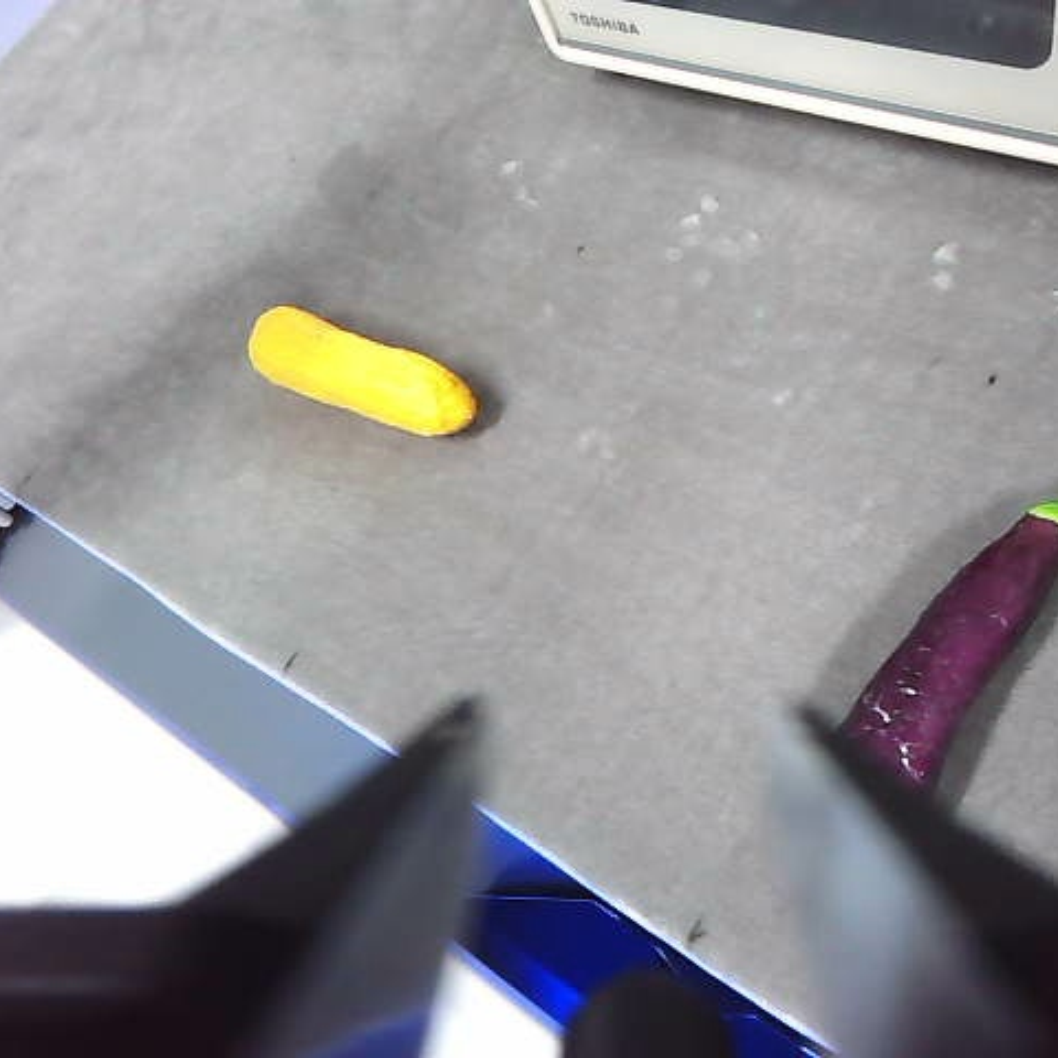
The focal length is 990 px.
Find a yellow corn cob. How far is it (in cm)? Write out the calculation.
Pixel: (358, 371)
Edge pixels: (351, 412), (377, 340)
Size in the image = √((377 - 351)² + (412 - 340)²) = 77 px
Actual size ≈ 3.7 cm
Depth = focal length · actual size / size in the image = 990 · 3.7 / 77 = 47.6 cm
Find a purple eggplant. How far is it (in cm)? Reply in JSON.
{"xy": [973, 635], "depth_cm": 34.0}
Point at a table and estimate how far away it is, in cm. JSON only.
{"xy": [635, 353], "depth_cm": 47.1}
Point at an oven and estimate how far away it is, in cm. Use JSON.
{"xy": [944, 67], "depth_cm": 40.8}
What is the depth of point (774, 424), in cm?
43.4
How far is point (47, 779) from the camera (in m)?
0.470
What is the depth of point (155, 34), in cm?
70.7
